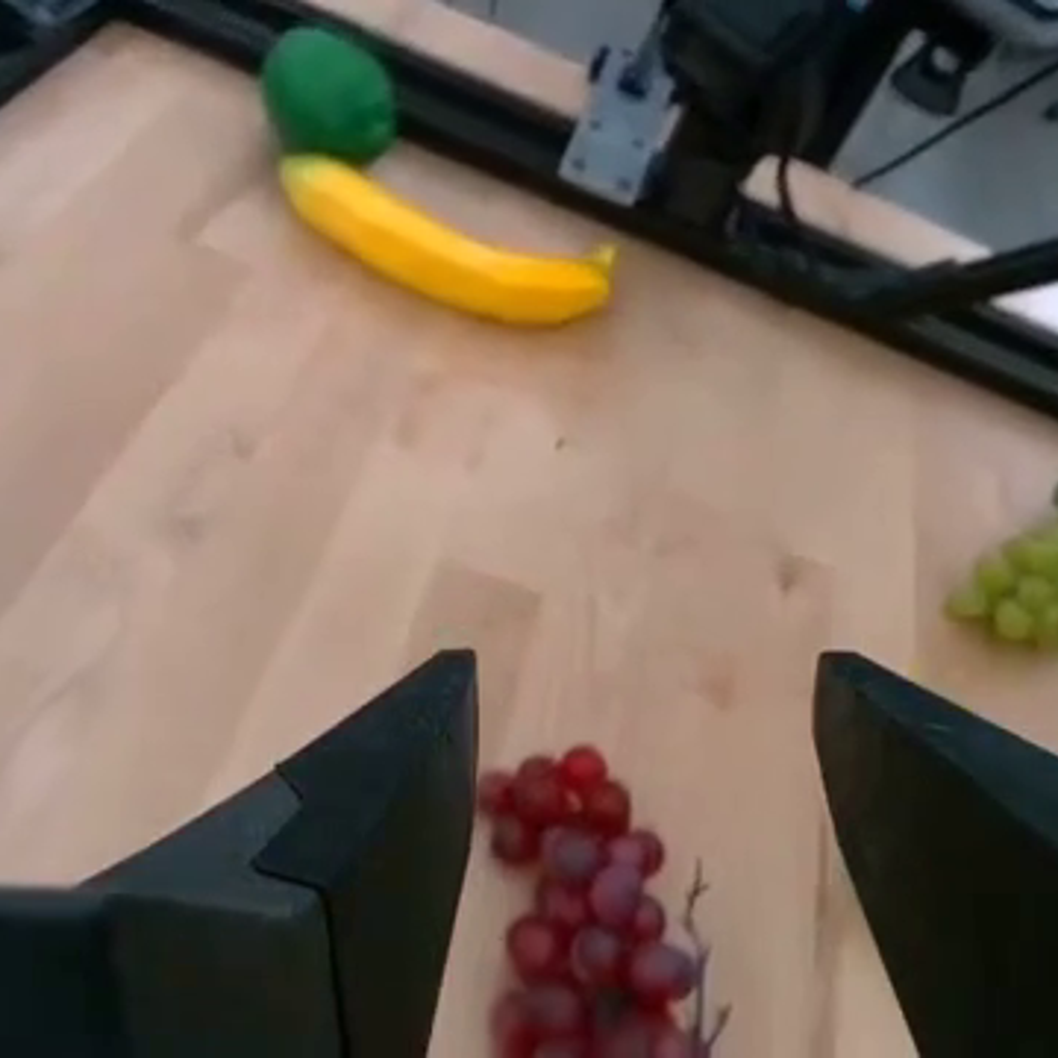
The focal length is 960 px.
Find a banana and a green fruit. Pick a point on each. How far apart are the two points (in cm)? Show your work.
Banana: at (512, 289), depth: about 49.4 cm
Green fruit: at (324, 74), depth: about 49.9 cm
Gap across the image: about 15.3 cm
Depth gap = 49.9 - 49.4 = 0.5 cm
Distance = sqrt(gap across the image^2 + depth gap^2) = sqrt(15.3^2 + 0.5^2) = 15.3 cm
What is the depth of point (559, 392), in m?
0.495
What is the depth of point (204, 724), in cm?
34.1
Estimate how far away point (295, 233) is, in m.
0.502
